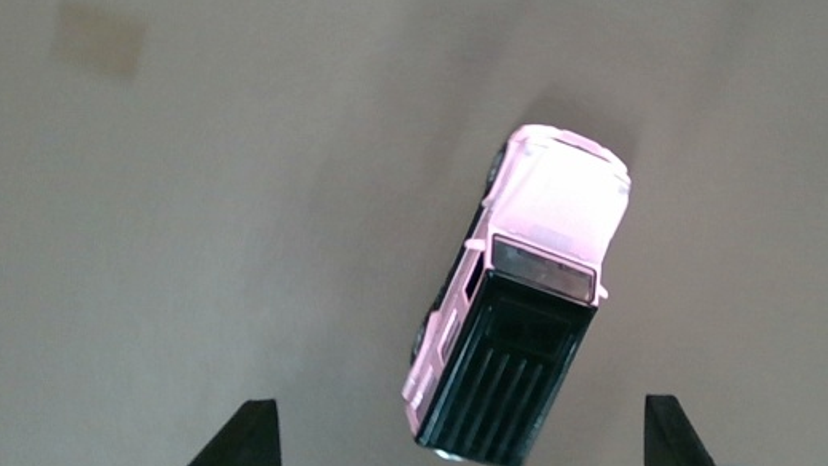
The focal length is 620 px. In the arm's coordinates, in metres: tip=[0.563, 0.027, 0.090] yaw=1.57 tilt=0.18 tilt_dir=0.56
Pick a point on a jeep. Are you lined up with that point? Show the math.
Jeep: at (524, 296)
Where the gripper would land: (459, 306)
Error right in the image: about 0.023 m
Error up in the image: about 0.005 m
Image right, in the arm's axes = (cos(yaw), sin(yaw)) = (cos(1.57), sin(1.57)) = (0.001, 1.000)
Image up, in the arm's axes = (-sin(yaw), cos(yaw)) = (-1.000, 0.001)
Move = error right * image right + error up * image up = 0.023 * (0.001, 1.000) + 0.005 * (-1.000, 0.001) = (-0.005, 0.023) m
Target = tip + move = (0.563, 0.027) + (-0.005, 0.023) = (0.558, 0.050) m
Length of the move = sqrt((-0.005)^2 + 0.023^2) = 0.024 m
Lined up (within 0.02 m)? 0.024 >= 0.02, so no
